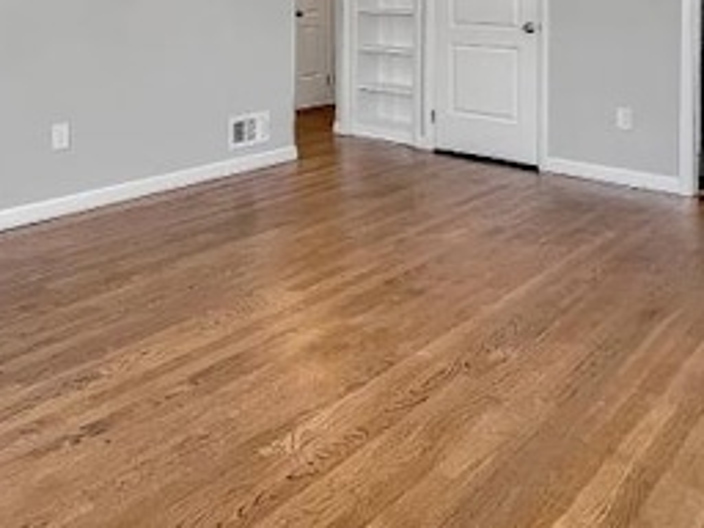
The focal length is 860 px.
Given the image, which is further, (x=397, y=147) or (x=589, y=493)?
(x=397, y=147)

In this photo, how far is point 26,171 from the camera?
13.8 ft

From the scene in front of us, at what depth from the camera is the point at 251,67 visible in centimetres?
543

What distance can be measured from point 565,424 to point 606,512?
0.40 m

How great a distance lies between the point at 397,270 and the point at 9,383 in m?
1.72

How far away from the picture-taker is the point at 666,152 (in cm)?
527

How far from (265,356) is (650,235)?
91.7 inches

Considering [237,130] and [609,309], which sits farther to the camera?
[237,130]

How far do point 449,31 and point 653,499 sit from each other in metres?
4.42

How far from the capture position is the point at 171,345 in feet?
9.64

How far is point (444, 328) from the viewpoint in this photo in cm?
316

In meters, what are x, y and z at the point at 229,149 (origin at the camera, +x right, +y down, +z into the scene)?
(-0.79, -0.73, 5.39)

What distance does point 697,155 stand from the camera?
523 cm

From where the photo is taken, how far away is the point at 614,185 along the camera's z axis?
547 cm

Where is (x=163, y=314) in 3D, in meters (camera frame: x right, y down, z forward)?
(-0.70, 0.18, 3.19)

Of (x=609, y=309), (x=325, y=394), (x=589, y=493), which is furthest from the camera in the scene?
(x=609, y=309)

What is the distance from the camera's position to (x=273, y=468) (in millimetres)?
2242

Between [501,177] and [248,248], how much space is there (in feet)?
7.15

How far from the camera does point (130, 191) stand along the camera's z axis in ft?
15.7

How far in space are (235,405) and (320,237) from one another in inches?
68.6

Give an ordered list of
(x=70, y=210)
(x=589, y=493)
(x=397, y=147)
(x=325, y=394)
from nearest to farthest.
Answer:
(x=589, y=493) < (x=325, y=394) < (x=70, y=210) < (x=397, y=147)

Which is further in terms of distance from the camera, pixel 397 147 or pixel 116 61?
pixel 397 147

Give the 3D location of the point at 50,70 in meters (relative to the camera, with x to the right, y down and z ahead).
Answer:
(-1.54, -0.99, 4.18)
